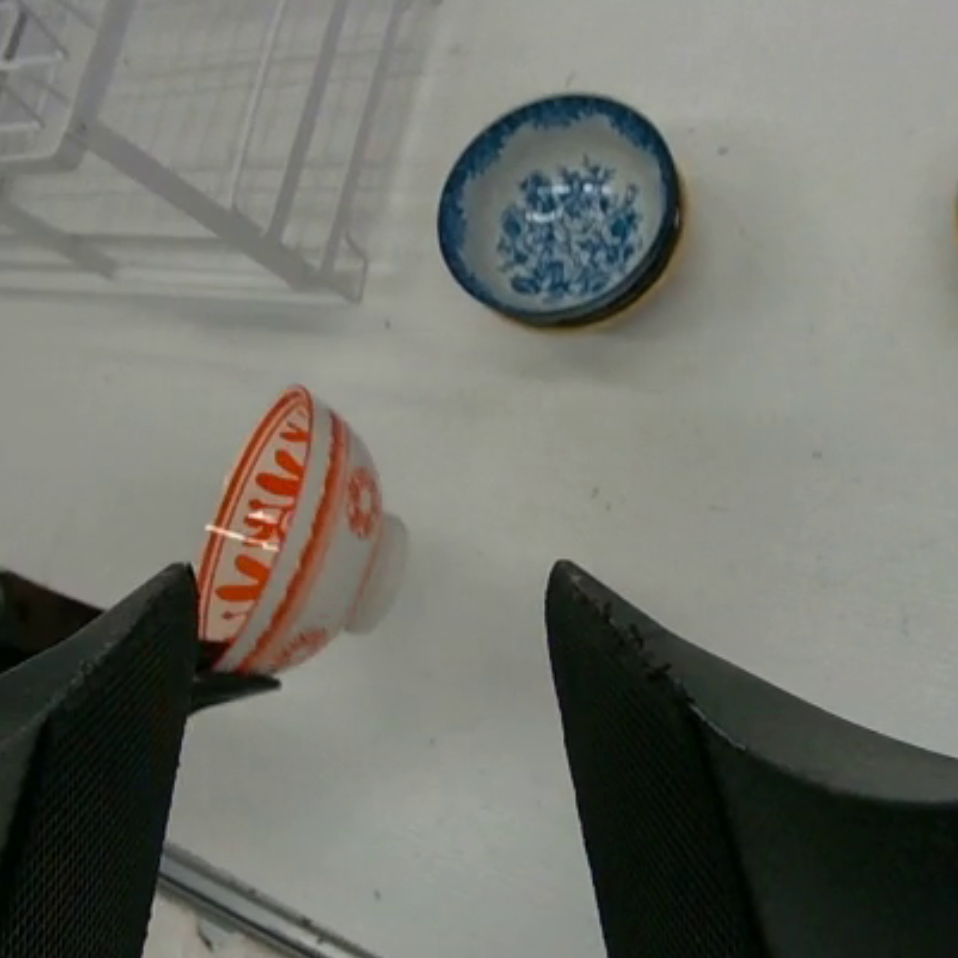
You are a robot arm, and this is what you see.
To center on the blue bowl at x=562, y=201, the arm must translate right.
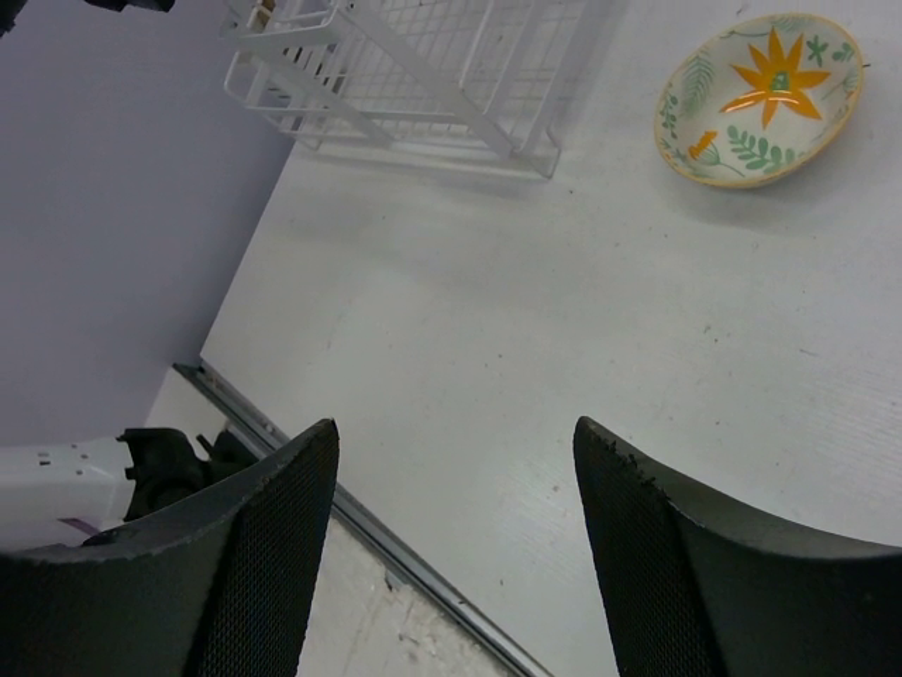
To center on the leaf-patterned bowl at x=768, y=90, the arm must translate right.
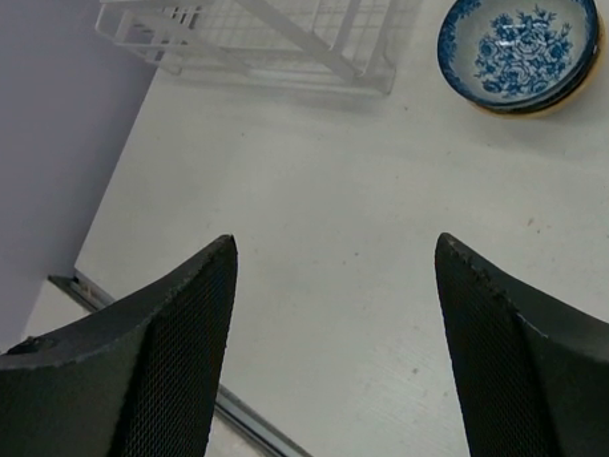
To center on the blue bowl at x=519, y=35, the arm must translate right.
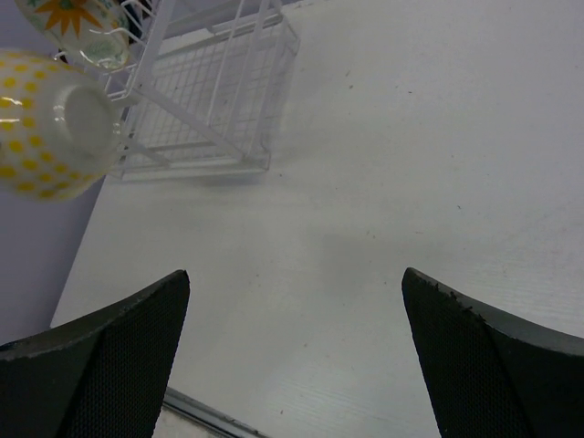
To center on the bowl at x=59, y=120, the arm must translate left.
